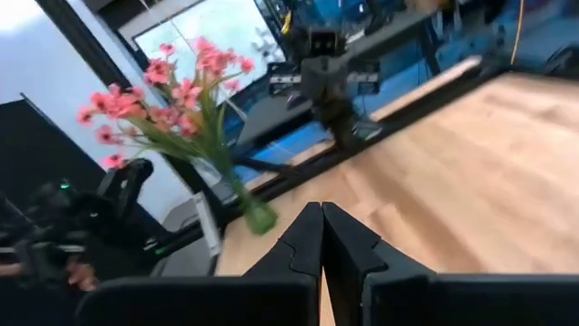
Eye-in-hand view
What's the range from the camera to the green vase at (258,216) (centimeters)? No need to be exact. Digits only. 60
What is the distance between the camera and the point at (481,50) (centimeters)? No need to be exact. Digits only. 292
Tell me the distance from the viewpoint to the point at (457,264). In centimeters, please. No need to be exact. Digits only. 33
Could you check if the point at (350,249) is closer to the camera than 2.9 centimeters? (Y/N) N
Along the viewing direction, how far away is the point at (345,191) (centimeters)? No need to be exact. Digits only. 59
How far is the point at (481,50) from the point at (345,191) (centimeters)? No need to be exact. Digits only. 319
